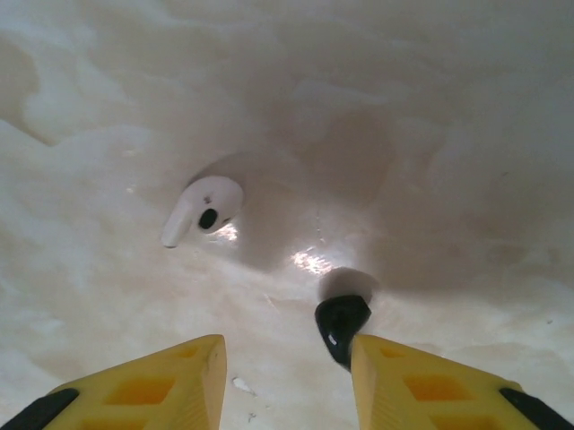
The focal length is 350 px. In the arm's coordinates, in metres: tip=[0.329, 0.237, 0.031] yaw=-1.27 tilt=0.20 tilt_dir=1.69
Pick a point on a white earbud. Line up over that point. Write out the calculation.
White earbud: pixel (212, 201)
Spot straight below the gripper: (301, 303)
Error right in the image: about -0.020 m
Error up in the image: about 0.039 m
Image right, in the arm's axes = (cos(yaw), sin(yaw)) = (cos(-1.27), sin(-1.27)) = (0.296, -0.955)
Image up, in the arm's axes = (-sin(yaw), cos(yaw)) = (0.955, 0.296)
Move = error right * image right + error up * image up = -0.020 * (0.296, -0.955) + 0.039 * (0.955, 0.296) = (0.031, 0.031) m
Goal = tip + move = (0.329, 0.237) + (0.031, 0.031) = (0.360, 0.268) m
Distance to move = sqrt(0.031^2 + 0.031^2) = 0.044 m
Lined up to begin with (within 0.02 m)? 0.044 >= 0.02, so no
